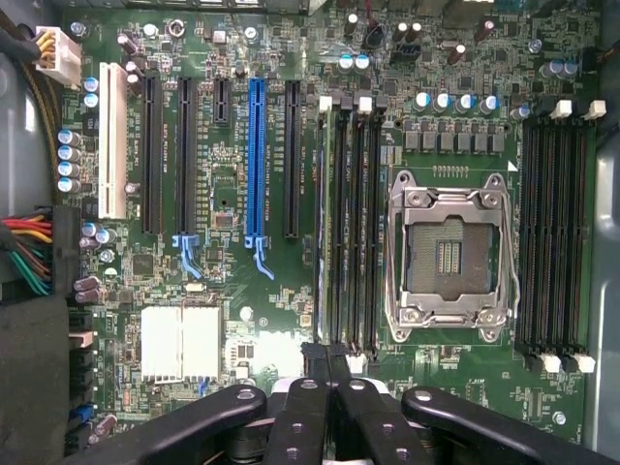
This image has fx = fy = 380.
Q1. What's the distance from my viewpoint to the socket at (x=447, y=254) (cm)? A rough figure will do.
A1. About 23 cm

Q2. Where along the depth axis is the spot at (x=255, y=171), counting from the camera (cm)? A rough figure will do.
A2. About 22 cm

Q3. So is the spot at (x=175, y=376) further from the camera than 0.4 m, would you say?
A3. No

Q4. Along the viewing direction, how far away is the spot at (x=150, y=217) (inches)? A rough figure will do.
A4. About 9 in

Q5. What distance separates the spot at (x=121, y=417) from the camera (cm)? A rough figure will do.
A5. About 23 cm

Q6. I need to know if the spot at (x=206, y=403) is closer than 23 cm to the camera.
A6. Yes

